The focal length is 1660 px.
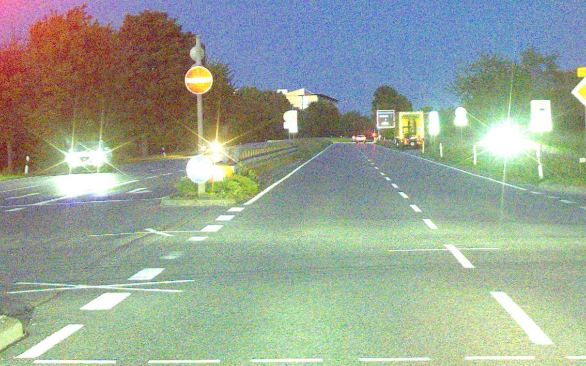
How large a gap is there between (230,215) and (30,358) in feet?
63.8

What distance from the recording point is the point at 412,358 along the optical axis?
11388mm

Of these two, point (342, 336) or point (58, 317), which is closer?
point (342, 336)

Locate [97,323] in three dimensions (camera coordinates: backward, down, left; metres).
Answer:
(-13.62, 1.14, 1.60)

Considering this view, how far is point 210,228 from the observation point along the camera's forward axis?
26.8m

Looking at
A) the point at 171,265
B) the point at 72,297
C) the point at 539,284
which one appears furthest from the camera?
the point at 171,265

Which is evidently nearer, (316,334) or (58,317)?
(316,334)

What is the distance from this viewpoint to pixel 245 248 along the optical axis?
2231 centimetres

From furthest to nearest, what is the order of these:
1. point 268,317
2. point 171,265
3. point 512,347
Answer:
1. point 171,265
2. point 268,317
3. point 512,347

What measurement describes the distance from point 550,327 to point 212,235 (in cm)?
1267

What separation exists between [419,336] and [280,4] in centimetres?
2432

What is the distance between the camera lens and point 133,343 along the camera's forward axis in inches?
478

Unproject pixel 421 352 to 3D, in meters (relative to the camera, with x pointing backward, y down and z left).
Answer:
(-11.77, 1.19, -0.91)

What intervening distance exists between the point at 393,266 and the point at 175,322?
6005 mm

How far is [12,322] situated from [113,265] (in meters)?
7.01

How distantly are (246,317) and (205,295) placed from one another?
1909 mm

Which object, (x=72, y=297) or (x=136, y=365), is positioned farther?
(x=72, y=297)

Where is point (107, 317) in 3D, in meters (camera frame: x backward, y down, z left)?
(-14.02, 1.12, 1.56)

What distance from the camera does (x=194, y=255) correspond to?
21.3m

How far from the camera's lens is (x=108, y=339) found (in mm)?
12485

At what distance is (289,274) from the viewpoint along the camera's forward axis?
60.2 ft

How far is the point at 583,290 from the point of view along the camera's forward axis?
16.4m

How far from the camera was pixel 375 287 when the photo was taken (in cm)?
1677
